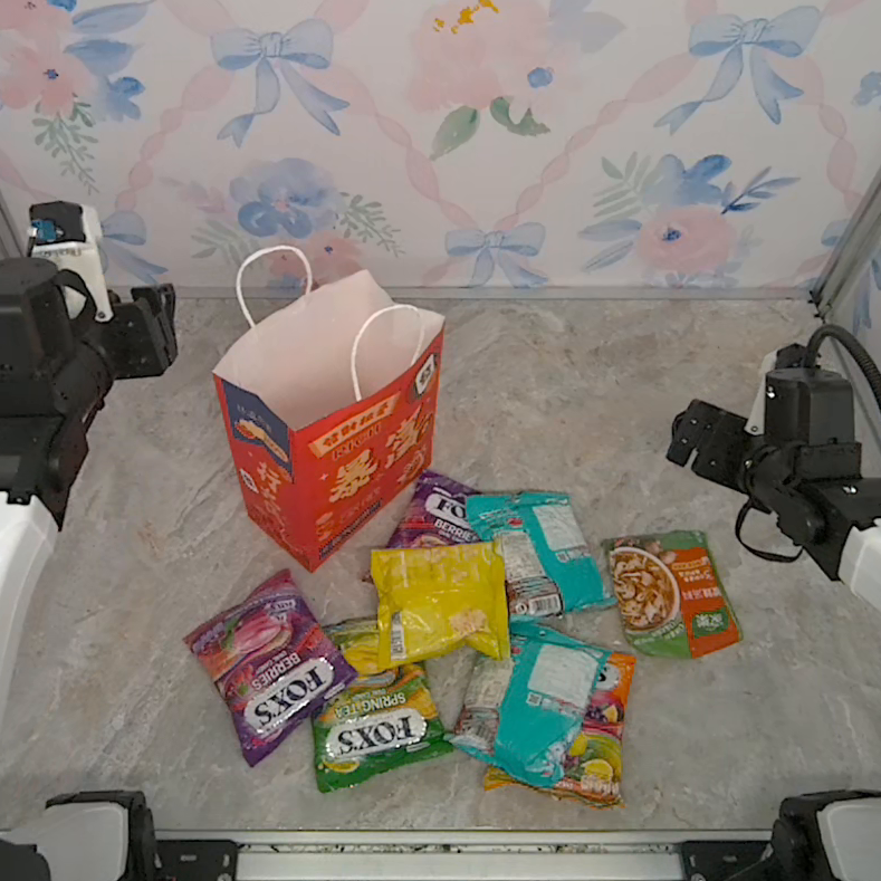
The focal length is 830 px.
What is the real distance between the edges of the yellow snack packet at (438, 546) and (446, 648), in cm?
10.8
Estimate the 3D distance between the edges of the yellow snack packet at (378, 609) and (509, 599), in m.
0.141
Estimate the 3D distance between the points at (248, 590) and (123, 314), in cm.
41.0
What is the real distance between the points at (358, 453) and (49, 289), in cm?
38.1
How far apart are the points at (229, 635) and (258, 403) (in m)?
0.274
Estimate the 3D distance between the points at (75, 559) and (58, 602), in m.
0.051
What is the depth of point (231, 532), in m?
0.986
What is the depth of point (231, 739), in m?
0.834
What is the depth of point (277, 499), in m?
0.871
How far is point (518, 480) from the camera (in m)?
1.034
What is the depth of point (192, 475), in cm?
104.0
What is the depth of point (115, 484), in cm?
102.7
